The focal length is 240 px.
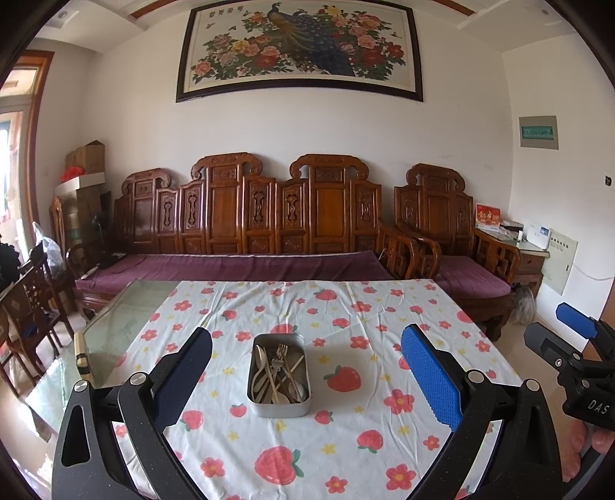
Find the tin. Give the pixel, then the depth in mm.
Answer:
[279,407], 372 mm

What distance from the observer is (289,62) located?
3.937 feet

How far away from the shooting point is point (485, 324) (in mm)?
1204

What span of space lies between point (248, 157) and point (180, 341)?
1.258 meters

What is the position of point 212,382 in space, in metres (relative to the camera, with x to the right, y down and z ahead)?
(-0.217, 0.276, 0.462)

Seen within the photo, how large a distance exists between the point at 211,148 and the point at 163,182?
448 mm

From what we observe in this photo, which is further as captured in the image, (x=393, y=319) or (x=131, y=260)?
(x=131, y=260)

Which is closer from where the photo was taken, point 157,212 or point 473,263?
point 473,263

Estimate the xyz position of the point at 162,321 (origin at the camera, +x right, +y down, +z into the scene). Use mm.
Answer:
(-473, 194, 653)

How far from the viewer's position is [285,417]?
1.271 feet

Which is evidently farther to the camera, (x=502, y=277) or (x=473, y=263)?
(x=473, y=263)

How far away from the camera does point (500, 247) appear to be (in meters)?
1.190

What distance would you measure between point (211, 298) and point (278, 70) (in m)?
1.511

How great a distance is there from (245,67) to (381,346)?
71.58 inches

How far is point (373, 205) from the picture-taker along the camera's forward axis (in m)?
1.512

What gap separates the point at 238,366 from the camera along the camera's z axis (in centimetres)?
51.9

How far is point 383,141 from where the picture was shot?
1.430 m

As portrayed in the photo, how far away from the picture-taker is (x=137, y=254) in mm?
1488
